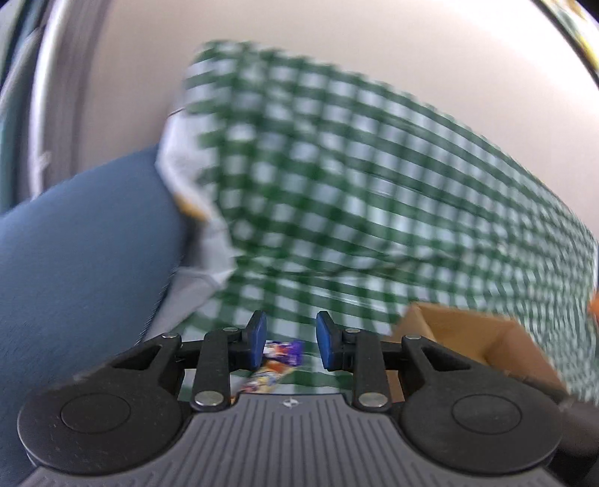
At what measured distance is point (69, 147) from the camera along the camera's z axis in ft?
1.859

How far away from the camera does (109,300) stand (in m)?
0.193

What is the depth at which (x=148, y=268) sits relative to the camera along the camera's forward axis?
0.894ft

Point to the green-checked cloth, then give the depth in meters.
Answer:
(337, 187), 0.483 meters

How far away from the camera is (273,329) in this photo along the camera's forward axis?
0.395 meters

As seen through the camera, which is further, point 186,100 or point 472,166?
point 472,166

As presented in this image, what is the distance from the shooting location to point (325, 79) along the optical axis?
474mm

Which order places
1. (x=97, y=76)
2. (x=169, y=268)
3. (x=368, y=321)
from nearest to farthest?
(x=169, y=268), (x=368, y=321), (x=97, y=76)

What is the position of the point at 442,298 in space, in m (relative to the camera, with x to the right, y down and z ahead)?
(0.354, 0.114, 0.584)

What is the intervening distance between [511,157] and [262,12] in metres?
0.759

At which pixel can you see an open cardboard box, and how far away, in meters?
(468,337), 0.388 meters

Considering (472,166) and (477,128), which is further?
(477,128)

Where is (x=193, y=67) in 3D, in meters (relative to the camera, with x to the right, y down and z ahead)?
(-0.176, -0.322, 0.391)

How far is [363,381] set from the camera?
0.069m

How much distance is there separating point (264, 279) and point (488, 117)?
0.772m

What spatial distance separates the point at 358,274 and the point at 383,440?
52.9 centimetres

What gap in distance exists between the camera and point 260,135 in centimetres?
44.7

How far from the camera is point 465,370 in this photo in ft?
0.203

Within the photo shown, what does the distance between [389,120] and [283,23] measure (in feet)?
1.168
